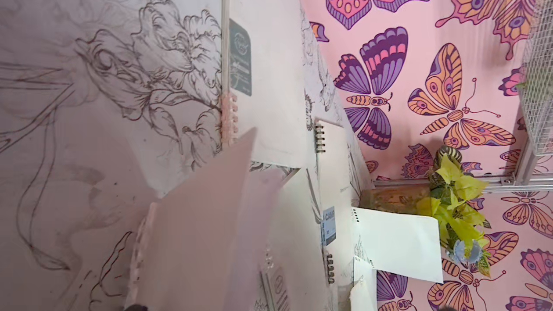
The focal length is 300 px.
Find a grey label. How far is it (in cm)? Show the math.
Location: (239, 37)
Endpoints: (239, 25), (240, 91)
Apparent span = sqrt((240 - 239)**2 + (91 - 25)**2) = 66 px
Physical span ~ 6.5 cm
Depth = focal length * physical span / apparent span = 300 * 6.5 / 66 = 29.5 cm
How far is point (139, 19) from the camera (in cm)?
20.3
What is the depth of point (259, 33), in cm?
33.9
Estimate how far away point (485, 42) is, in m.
0.529
